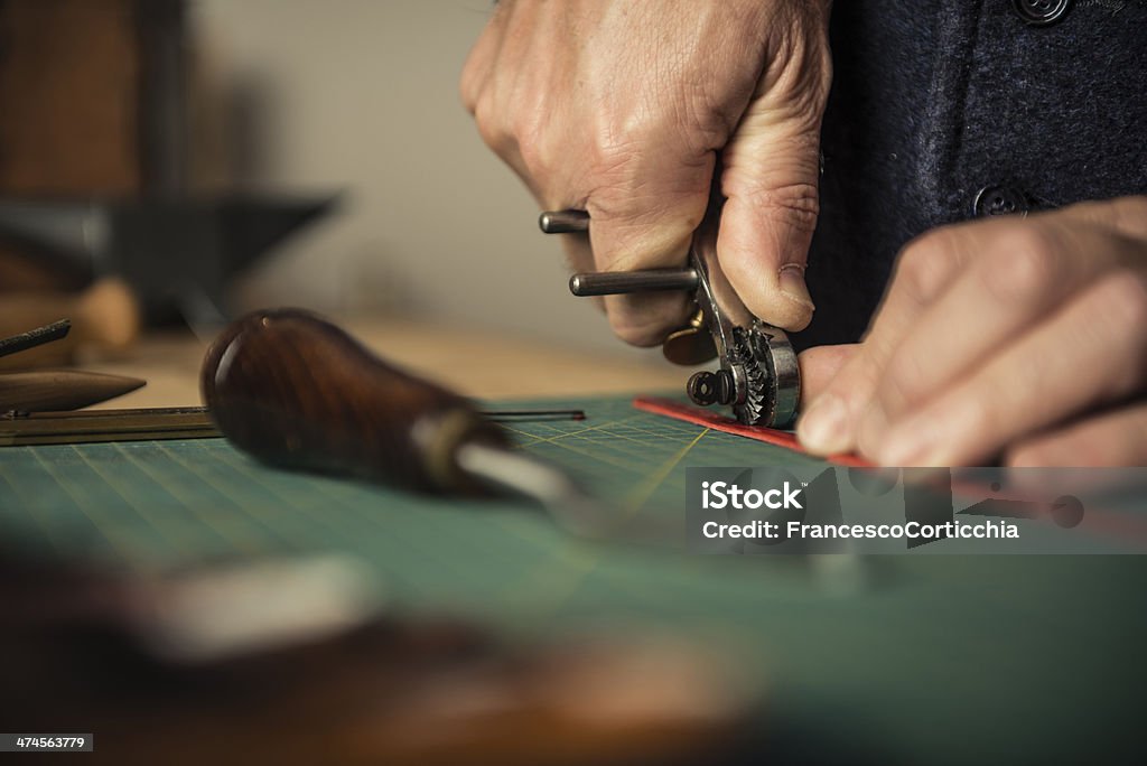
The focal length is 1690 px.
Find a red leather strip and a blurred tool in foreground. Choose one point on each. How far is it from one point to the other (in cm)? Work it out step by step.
Red leather strip: pixel (731, 427), depth ~ 46.1 cm
Blurred tool in foreground: pixel (366, 419), depth ~ 35.8 cm
Offset in the image plane ~ 8.8 cm
Depth offset = 46.1 - 35.8 = 10.3 cm
Distance = sqrt(offset in the image plane**2 + depth offset**2) = sqrt(8.8**2 + 10.3**2) = 13.5 cm
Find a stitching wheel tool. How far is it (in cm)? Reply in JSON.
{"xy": [708, 329], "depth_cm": 51.1}
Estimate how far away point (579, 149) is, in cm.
50.7
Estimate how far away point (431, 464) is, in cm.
35.0
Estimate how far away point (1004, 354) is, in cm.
34.4
